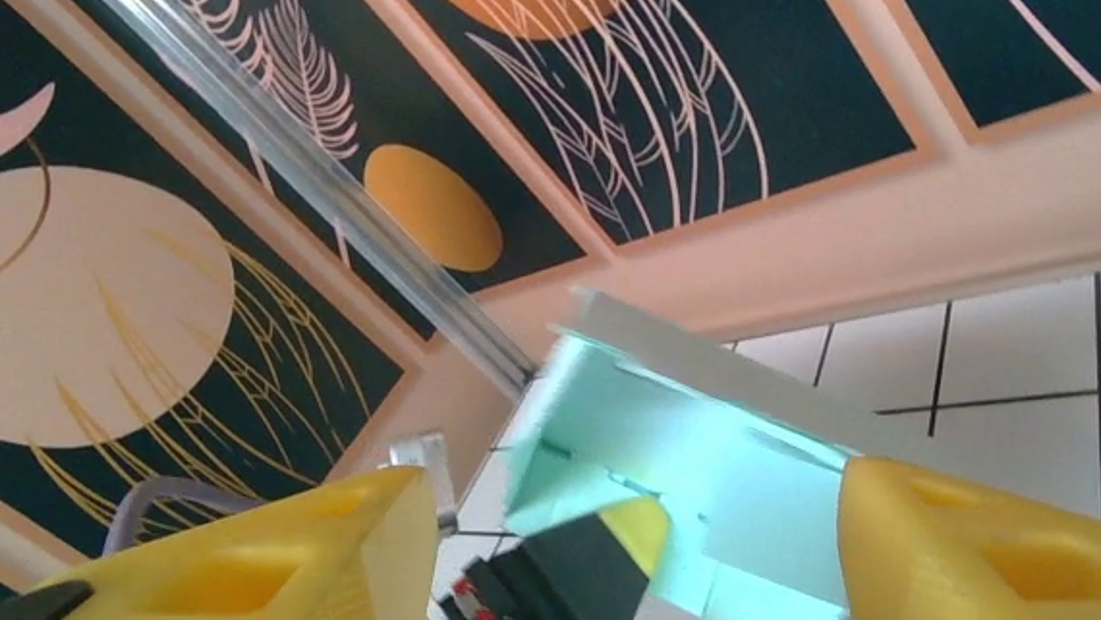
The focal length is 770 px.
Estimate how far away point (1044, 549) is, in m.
0.070
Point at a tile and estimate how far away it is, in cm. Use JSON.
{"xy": [1024, 340], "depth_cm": 49.9}
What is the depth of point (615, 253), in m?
0.756
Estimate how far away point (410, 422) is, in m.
0.863
